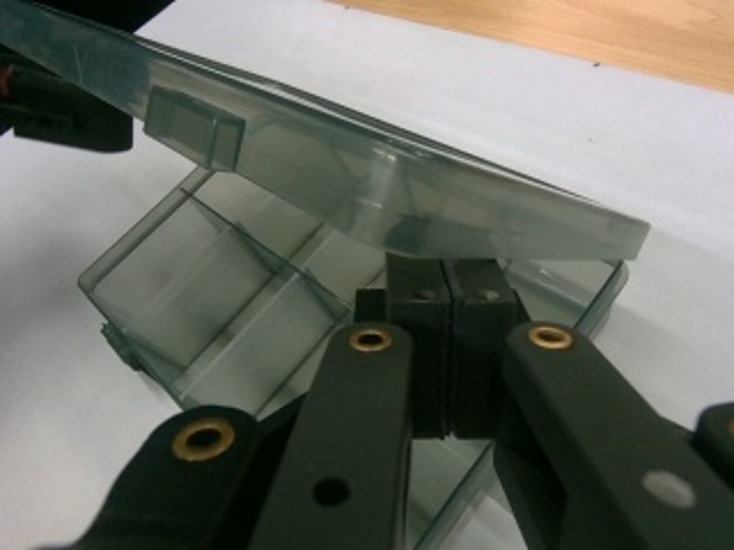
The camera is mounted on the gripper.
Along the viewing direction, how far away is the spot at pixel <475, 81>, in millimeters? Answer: From the viewpoint of this photo, the spot at pixel <475, 81> is 283 mm away.
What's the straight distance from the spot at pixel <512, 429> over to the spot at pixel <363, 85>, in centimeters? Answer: As the crow flies, the spot at pixel <512, 429> to the spot at pixel <363, 85> is 27.9 cm.
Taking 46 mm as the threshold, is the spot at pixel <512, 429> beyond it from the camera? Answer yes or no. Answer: Yes.
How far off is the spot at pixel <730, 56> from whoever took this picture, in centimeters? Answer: The spot at pixel <730, 56> appears at a camera distance of 26.0 cm.
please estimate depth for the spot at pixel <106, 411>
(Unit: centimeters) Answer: The spot at pixel <106, 411> lies at roughly 24.2 cm from the camera.
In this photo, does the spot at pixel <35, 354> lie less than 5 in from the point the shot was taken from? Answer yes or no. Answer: No.
